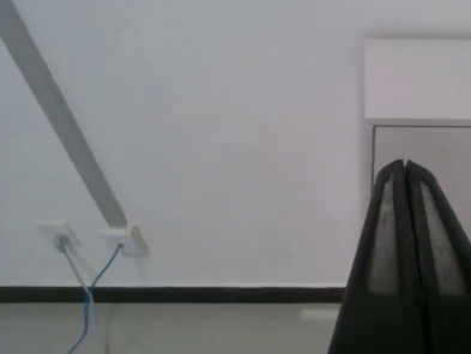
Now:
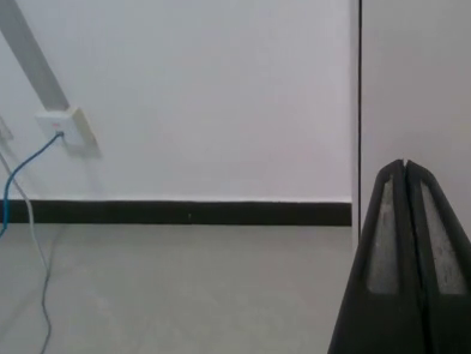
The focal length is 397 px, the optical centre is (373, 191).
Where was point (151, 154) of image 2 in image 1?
[193, 254]
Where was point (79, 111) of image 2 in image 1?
[136, 226]
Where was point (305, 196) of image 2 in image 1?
[320, 281]
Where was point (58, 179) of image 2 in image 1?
[113, 272]
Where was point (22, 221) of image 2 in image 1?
[80, 301]
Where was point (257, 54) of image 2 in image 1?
[284, 190]
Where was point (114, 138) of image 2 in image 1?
[163, 244]
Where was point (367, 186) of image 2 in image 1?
hidden
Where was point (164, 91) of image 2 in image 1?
[207, 214]
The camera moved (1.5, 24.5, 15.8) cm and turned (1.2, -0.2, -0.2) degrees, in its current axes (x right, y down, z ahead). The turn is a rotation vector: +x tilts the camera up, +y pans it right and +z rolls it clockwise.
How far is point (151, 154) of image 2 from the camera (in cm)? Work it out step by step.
Same point in image 1: (193, 254)
Lens distortion: small
Corrected for the turn = (193, 254) rotated by (-1.2, 0.2, 0.2) degrees = (194, 262)
Shift in y = 262 - 154 = 108 px
Pixels from centre = 262 - 191 = 71 px
Depth = (focal length × move down - pixels from centre × move ahead) / shift = (397 × 24.5 - 71 × 15.8) / 108 = (9726.5 - 1121.8) / 108 = 8604.7 / 108 = 79.7 cm
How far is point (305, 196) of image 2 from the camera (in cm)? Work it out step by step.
Same point in image 1: (320, 281)
Lens distortion: small
Corrected for the turn = (320, 281) rotated by (-1.2, 0.2, 0.2) degrees = (321, 290)
Shift in y = 290 - 196 = 94 px
Pixels from centre = 290 - 191 = 99 px
Depth = (focal length × move down - pixels from centre × move ahead) / shift = (397 × 24.5 - 99 × 15.8) / 94 = (9726.5 - 1564.2) / 94 = 8162.3 / 94 = 86.8 cm
